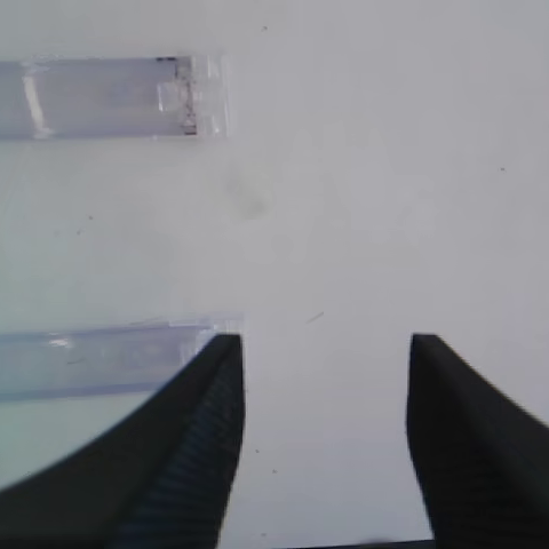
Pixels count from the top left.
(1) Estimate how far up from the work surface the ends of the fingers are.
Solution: The drop is 0.157 m.
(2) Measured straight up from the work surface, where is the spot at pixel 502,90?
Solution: It's 0.000 m up.
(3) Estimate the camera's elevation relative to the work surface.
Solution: It's 0.270 m up.
